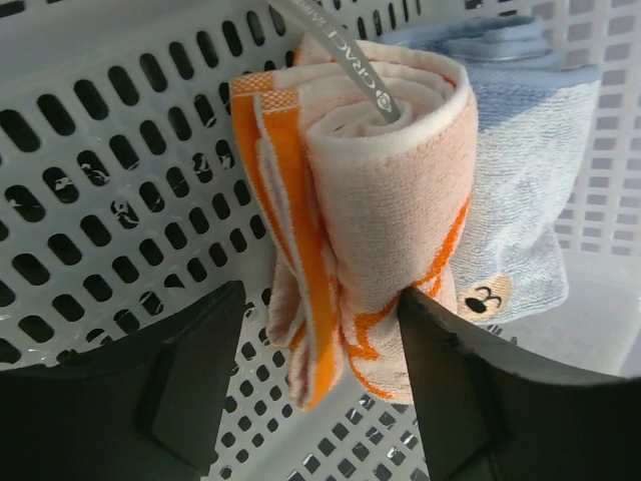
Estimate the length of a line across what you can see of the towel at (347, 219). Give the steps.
Real span ≈ 6.3 cm
Opposite edges: (269, 225), (466, 211)
Span in pixels = √((466 - 269)² + (225 - 211)²) = 197 px
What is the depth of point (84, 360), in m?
0.074
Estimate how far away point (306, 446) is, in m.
0.199
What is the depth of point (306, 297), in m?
0.130
